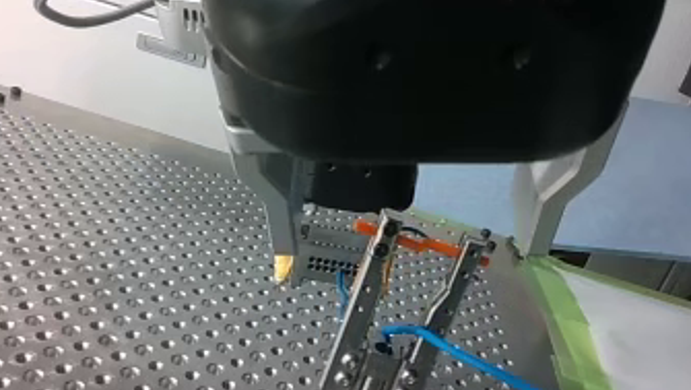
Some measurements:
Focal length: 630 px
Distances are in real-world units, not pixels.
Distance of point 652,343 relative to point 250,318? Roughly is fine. 36 centimetres.
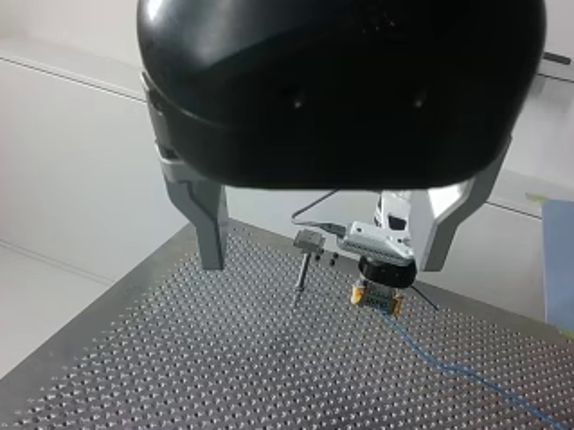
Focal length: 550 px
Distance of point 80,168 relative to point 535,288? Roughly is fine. 138 centimetres.
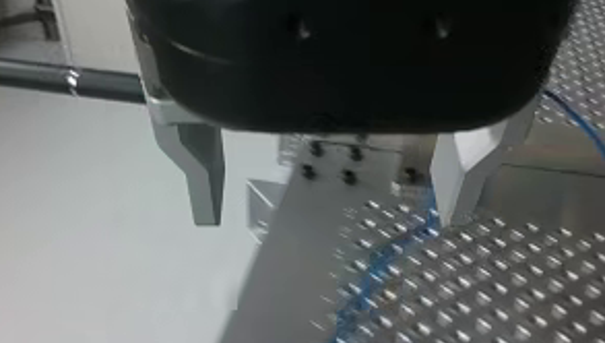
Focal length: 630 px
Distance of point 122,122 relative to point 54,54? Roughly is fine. 51 centimetres.
